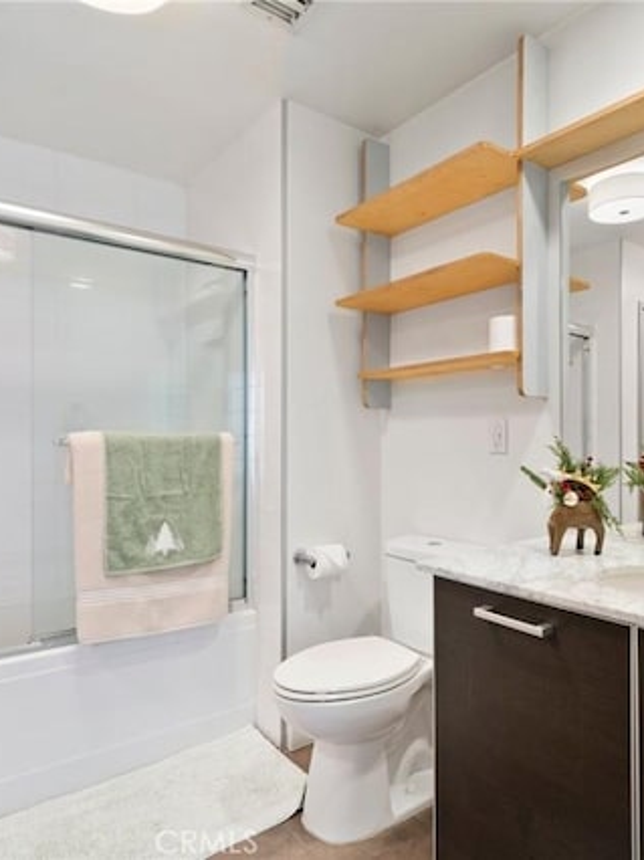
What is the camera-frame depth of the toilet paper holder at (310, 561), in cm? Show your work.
Edge pixels: (292, 558), (352, 558)
Actual span across the line of sight ≈ 21.9 cm
Span in the image = 352 - 292 = 60 px
Focal length ≈ 570 px
Depth = focal length · actual span / span in the image = 570 · 21.9 / 60 = 208.1 cm
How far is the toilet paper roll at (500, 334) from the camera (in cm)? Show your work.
Edge pixels: (502, 314), (502, 351)
Actual span across the line of sight ≈ 11.4 cm
Span in the image = 351 - 314 = 37 px
Depth = focal length · actual span / span in the image = 570 · 11.4 / 37 = 175.6 cm
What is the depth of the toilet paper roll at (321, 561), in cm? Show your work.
Edge pixels: (293, 562), (350, 555)
Actual span across the line of sight ≈ 20.8 cm
Span in the image = √((350 - 293)² + (562 - 555)²) = 57 px
Depth = focal length · actual span / span in the image = 570 · 20.8 / 57 = 208.0 cm
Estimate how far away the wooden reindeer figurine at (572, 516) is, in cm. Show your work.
Edge pixels: (578, 484), (578, 551)
Actual span across the line of sight ≈ 17.3 cm
Span in the image = 551 - 484 = 67 px
Depth = focal length · actual span / span in the image = 570 · 17.3 / 67 = 147.2 cm
